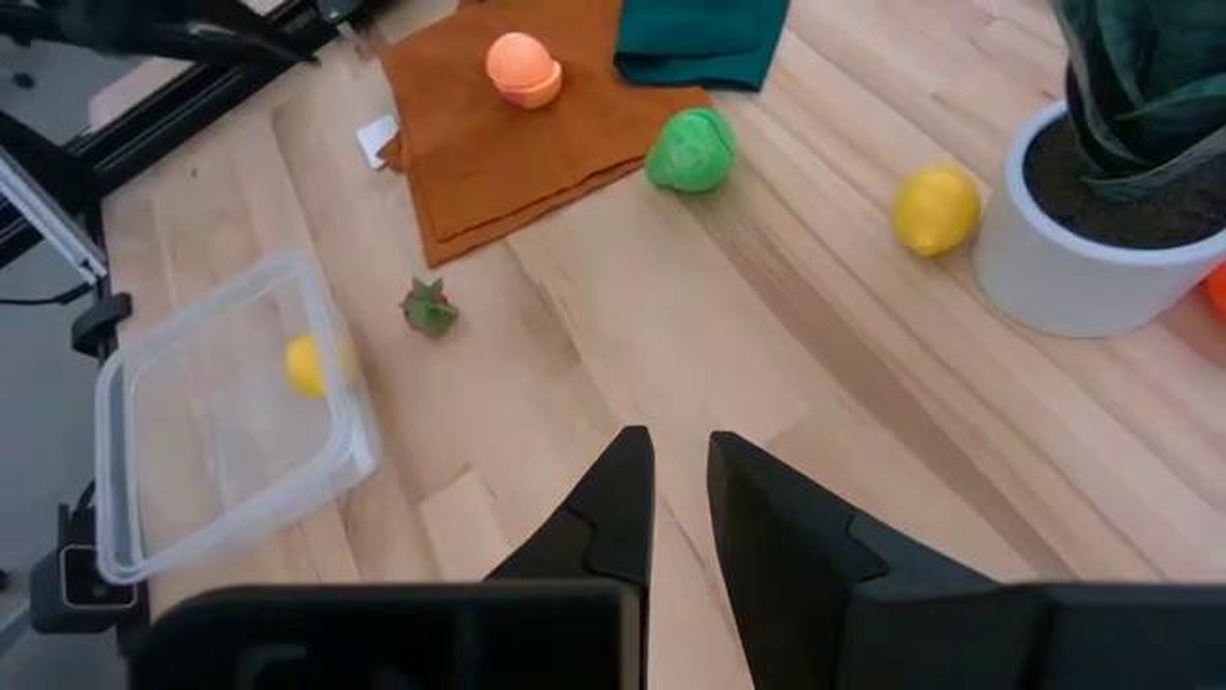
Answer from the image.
Question: How long would a straight line from the green fruit at (692,156) to the orange-brown cloth at (500,161) be (centimetres)?
Answer: 16.4

Question: Ignore everything else; how wide is the green fruit (centimetres)?
Answer: 4.8

Question: How distant is the yellow lemon at (933,213) from the strawberry at (431,315) (centimetres)?
Answer: 30.6

